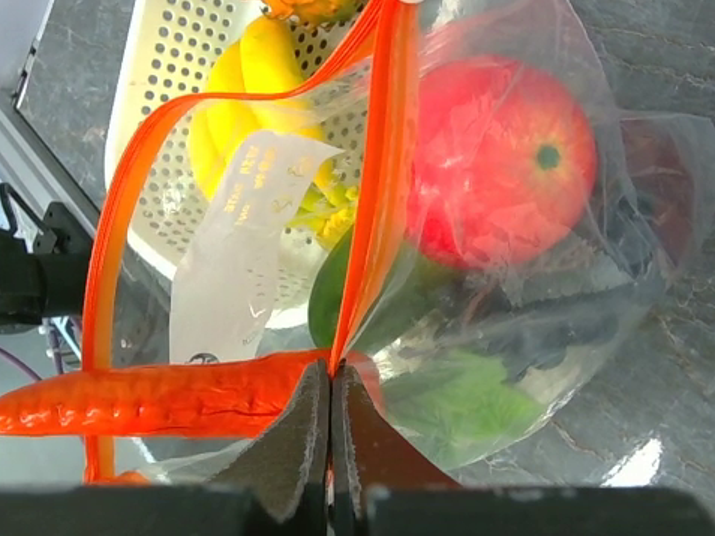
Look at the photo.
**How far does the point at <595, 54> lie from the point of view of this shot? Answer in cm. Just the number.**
34.4

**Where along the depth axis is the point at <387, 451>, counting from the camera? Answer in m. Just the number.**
0.089

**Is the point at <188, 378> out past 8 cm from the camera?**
Yes.

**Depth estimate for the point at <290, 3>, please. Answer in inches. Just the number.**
14.3

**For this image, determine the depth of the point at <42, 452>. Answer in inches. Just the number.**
25.6

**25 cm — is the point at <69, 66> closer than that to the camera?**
No.

